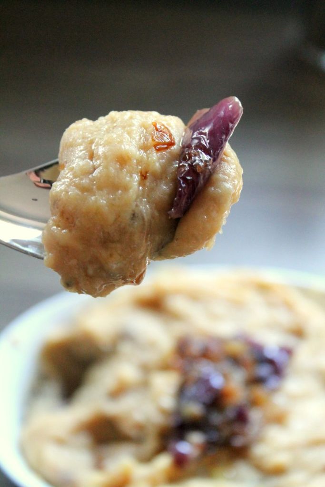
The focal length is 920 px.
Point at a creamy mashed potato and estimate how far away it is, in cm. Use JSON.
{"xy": [127, 201], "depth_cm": 17.3}
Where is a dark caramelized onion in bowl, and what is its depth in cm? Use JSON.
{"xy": [221, 394], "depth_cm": 25.6}
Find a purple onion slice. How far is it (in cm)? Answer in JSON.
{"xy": [203, 150], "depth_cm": 17.5}
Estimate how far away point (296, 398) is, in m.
0.262
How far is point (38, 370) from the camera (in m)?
0.271
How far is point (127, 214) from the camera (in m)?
0.174
